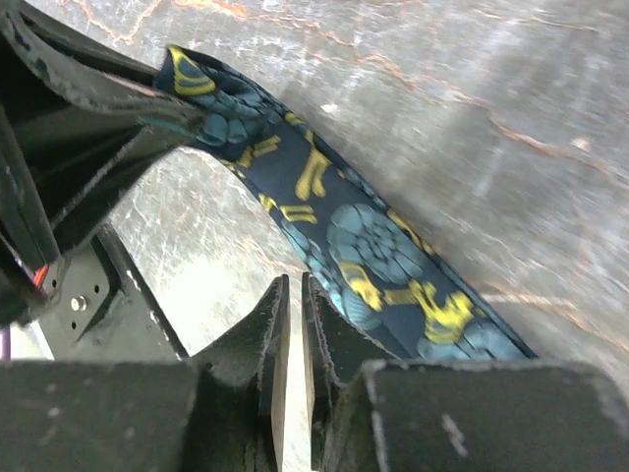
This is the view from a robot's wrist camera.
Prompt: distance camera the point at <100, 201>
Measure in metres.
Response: About 0.15 metres

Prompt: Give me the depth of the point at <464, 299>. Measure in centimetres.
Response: About 16 centimetres

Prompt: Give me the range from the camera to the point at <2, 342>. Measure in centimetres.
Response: About 37 centimetres

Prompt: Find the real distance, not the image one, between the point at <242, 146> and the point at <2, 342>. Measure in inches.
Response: About 13 inches

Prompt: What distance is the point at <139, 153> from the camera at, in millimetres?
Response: About 155 millimetres

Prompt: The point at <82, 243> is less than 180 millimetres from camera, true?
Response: Yes

